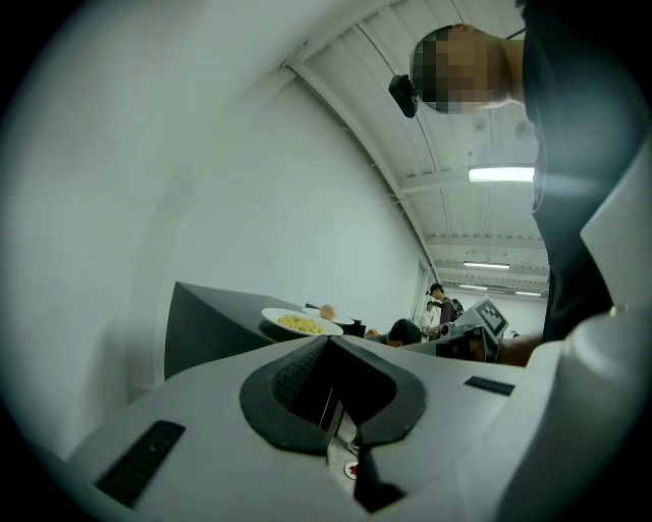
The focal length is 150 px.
Give the pixel coordinates of an egg. Answer: (326, 311)
How far is pixel (315, 266) from me, looking through this camera? Answer: It's about 44.4 in away.
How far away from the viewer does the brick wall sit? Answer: I can't find the brick wall in this picture.
